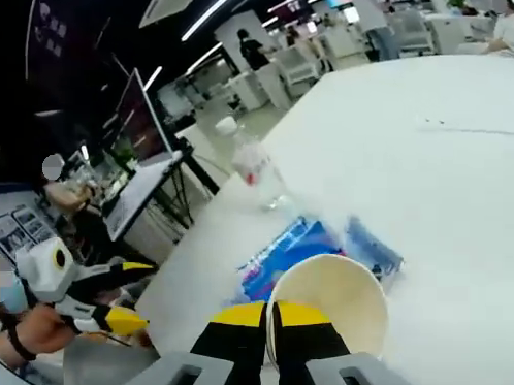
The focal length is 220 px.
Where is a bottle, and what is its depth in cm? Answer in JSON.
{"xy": [251, 161], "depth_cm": 34.1}
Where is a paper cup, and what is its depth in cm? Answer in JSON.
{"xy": [335, 285], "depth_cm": 11.7}
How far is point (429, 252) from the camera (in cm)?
19.3
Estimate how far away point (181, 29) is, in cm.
331.2
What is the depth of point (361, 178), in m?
0.34
